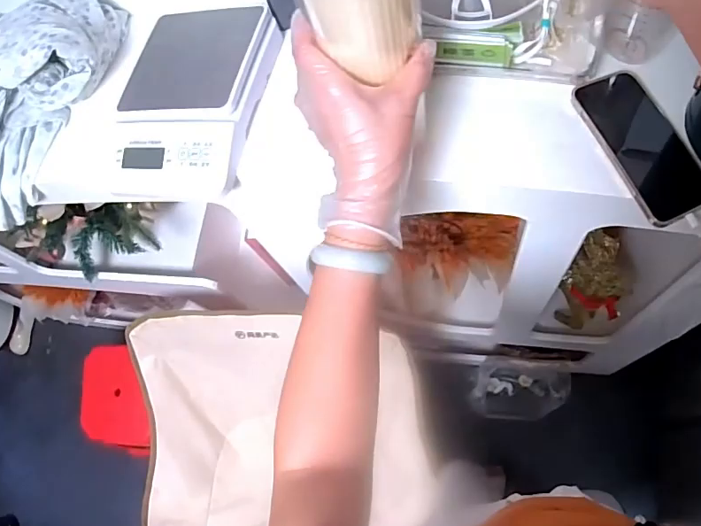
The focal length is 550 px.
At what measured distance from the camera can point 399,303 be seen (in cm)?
89.4

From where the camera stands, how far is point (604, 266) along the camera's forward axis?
798 millimetres

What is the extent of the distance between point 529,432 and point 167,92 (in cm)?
114.4

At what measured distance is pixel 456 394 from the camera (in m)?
1.01

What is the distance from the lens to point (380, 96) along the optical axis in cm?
37.3

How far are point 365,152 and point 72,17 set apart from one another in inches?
18.13

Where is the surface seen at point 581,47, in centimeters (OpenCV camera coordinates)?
(20.5, -20.2, 43.8)

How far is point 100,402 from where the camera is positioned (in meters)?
1.23

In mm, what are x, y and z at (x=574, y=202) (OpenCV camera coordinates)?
(216, -62, 496)

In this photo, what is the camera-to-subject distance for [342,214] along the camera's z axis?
387 mm

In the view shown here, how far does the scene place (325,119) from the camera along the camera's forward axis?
14.81 inches

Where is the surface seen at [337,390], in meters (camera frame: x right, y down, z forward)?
(-0.010, 0.089, 0.375)

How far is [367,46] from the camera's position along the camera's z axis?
360 millimetres

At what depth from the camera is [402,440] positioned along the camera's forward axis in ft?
2.95
